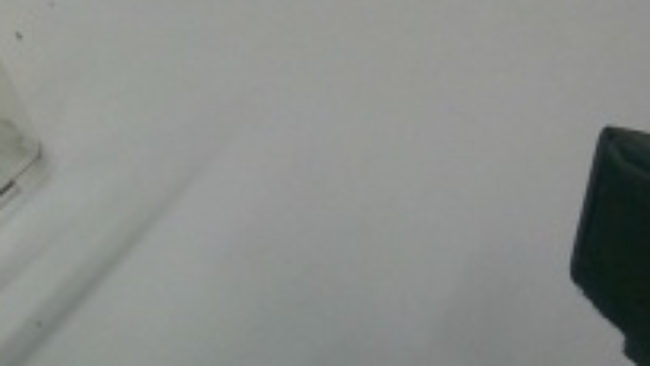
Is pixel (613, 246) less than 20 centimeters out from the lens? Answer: yes
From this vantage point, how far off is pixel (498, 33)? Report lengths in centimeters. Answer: roughly 20.8 centimeters
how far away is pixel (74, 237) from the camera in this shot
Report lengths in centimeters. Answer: roughly 16.7 centimeters
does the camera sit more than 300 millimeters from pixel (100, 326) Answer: no
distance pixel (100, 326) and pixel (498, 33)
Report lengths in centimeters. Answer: roughly 13.8 centimeters
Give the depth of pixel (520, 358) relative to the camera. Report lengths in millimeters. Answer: roughly 140 millimeters
